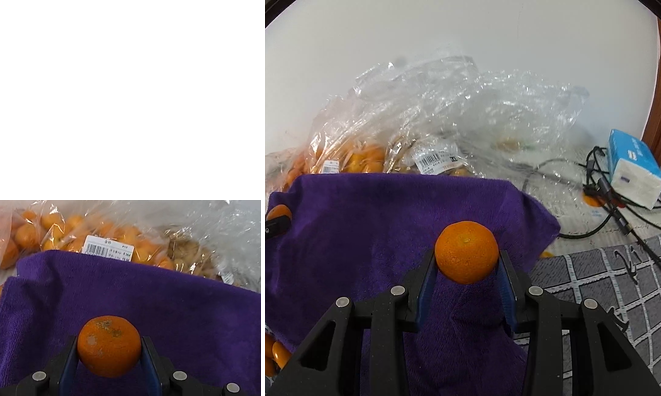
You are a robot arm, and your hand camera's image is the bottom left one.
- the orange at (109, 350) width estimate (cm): 3.9
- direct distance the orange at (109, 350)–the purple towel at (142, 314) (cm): 9.5
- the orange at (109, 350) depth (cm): 9.9
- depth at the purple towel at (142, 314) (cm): 18.7
